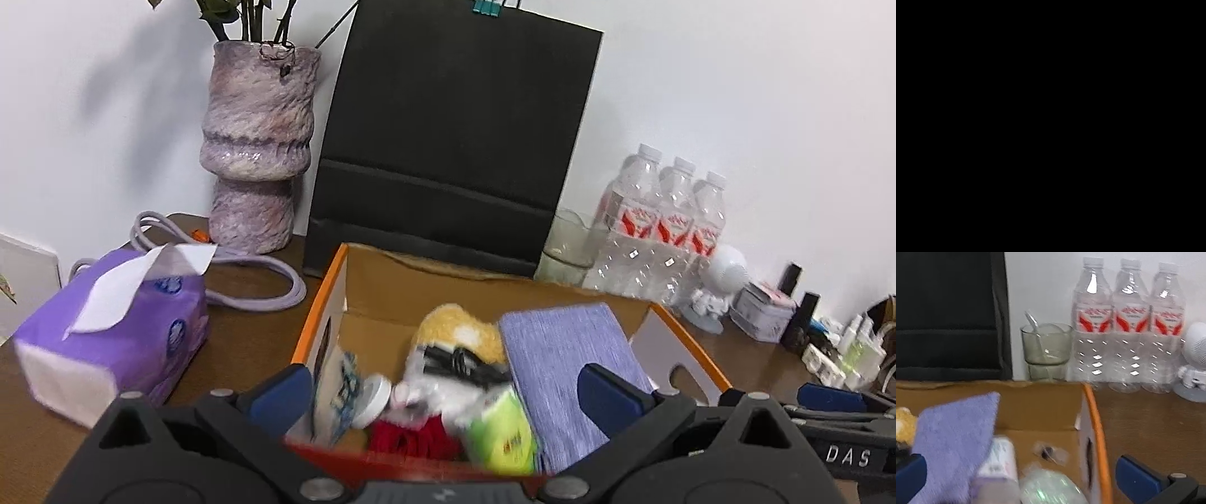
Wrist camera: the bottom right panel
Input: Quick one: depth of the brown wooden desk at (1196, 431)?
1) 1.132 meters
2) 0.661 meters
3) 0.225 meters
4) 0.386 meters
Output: 4
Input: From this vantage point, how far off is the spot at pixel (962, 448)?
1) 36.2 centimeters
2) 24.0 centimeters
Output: 2
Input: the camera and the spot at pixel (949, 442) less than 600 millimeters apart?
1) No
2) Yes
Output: 2
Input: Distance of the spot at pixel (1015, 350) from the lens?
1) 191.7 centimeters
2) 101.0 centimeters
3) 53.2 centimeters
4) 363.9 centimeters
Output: 3
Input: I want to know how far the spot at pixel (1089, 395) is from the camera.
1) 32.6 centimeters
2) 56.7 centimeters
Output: 1
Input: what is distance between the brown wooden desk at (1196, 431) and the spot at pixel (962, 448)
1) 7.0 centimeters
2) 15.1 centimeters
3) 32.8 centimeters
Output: 3
